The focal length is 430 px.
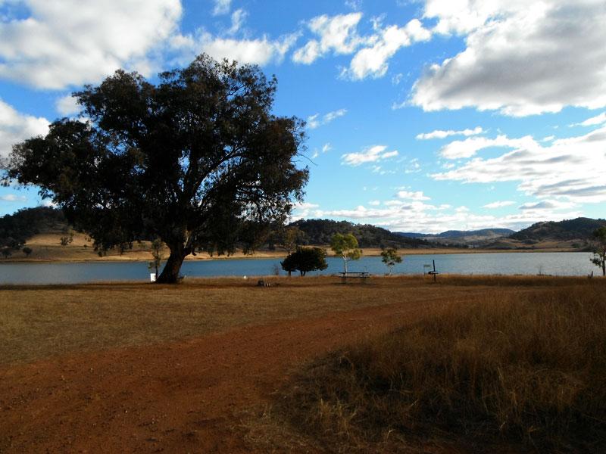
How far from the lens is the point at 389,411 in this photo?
5.09m

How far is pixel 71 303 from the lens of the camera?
50.4 feet

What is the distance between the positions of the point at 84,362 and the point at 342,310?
7945 millimetres

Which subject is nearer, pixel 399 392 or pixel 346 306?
pixel 399 392

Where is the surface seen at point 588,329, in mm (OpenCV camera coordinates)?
(4478, 1607, 6781)

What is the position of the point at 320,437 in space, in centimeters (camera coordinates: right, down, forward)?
(18, 223, 459)

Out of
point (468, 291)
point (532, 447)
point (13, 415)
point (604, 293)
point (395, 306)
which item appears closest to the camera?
point (532, 447)

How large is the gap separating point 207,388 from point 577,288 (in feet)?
33.6

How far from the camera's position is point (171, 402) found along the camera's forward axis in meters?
5.73

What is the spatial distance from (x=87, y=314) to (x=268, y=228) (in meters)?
13.5

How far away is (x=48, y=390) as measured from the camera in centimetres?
630

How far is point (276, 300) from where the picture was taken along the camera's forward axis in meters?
16.9

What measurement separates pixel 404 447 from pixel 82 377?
520 centimetres

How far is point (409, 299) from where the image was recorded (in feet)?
54.7

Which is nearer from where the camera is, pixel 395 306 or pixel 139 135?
pixel 395 306

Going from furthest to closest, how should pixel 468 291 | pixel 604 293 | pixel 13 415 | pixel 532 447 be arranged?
pixel 468 291, pixel 604 293, pixel 13 415, pixel 532 447

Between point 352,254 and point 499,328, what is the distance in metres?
48.7

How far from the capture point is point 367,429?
477 cm

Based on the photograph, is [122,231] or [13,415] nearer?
[13,415]

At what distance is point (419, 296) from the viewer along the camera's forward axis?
17.5m

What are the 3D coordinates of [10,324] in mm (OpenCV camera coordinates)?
(-7436, 2492, 11000)

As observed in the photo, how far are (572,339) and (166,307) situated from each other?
39.8 feet

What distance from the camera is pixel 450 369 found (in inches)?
226
